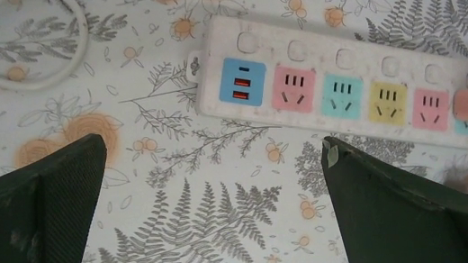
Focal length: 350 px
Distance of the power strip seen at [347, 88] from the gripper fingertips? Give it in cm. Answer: 18.1 cm
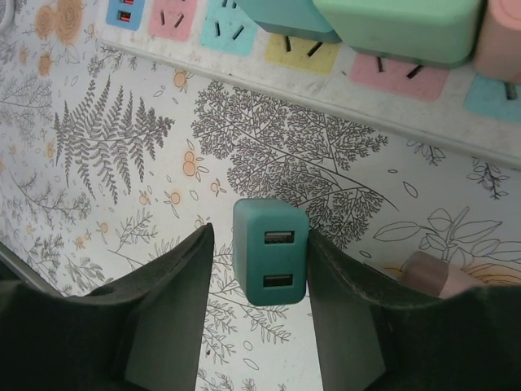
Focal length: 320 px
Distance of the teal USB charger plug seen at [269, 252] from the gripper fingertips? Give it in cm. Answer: 2.1 cm
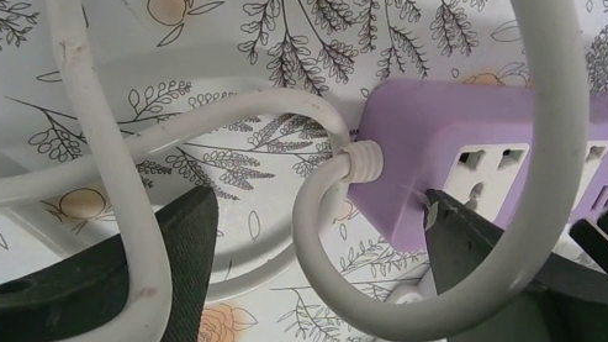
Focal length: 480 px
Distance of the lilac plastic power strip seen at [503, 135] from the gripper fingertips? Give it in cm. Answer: 6.2 cm
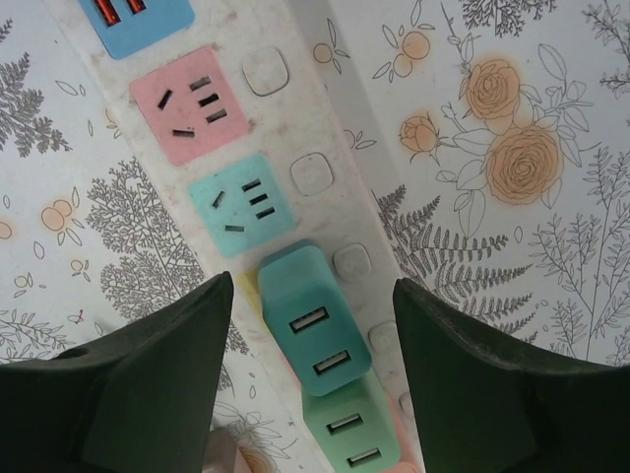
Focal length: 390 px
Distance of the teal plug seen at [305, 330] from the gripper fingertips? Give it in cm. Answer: 2.9 cm
